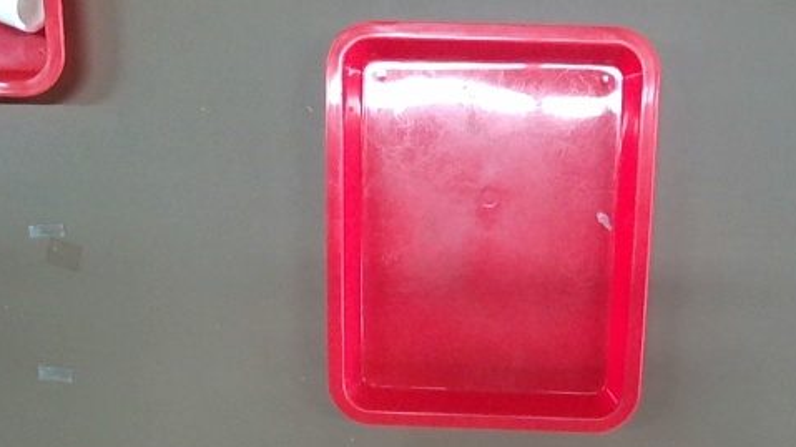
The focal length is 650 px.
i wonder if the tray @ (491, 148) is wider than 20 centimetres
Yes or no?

Yes.

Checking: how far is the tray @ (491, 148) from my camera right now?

54.5 centimetres.

